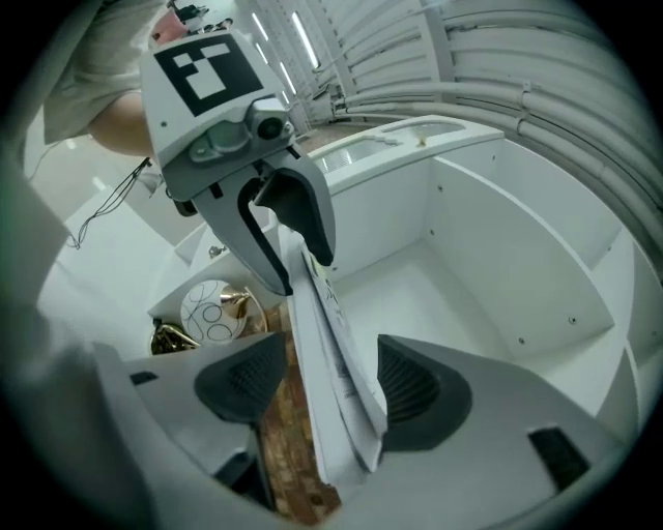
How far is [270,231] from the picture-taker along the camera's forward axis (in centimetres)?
26.0

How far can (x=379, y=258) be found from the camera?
1.364ft

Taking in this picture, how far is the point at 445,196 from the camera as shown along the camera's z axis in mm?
255

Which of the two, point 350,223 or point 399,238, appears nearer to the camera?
point 350,223

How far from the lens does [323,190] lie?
0.137 meters

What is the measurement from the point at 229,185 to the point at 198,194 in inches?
0.96

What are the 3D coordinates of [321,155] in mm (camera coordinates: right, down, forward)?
(-23, -289, 391)

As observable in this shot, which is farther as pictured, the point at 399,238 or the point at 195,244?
the point at 195,244

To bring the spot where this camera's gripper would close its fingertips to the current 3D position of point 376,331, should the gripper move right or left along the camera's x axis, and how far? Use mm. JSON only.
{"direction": "right", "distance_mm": 111}

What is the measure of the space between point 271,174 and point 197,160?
0.060 metres

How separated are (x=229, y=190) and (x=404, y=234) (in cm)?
38.4

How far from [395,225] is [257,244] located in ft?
1.038

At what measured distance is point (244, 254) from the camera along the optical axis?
0.110m

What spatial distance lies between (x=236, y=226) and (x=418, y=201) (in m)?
0.349

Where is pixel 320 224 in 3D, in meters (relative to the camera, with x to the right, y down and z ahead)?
(-0.008, -0.031, 0.137)

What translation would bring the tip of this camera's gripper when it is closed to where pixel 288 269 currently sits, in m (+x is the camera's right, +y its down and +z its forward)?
(-0.038, -0.041, 0.062)

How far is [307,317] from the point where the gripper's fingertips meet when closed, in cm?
2.0

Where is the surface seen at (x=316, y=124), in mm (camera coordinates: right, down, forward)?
(-365, -3705, 3526)

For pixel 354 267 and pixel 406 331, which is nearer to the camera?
pixel 406 331

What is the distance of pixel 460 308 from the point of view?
27.9cm

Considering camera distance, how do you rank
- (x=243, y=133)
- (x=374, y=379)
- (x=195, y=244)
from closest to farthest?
(x=243, y=133), (x=374, y=379), (x=195, y=244)

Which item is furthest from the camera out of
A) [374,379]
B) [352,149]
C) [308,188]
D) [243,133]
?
[352,149]

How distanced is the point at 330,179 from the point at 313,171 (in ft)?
0.432

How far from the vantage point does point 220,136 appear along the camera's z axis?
0.254 feet

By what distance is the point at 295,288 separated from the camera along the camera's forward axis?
5.93 inches

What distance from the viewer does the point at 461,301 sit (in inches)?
11.27

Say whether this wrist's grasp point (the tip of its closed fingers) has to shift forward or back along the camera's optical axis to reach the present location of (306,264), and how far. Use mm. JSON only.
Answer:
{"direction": "forward", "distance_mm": 60}
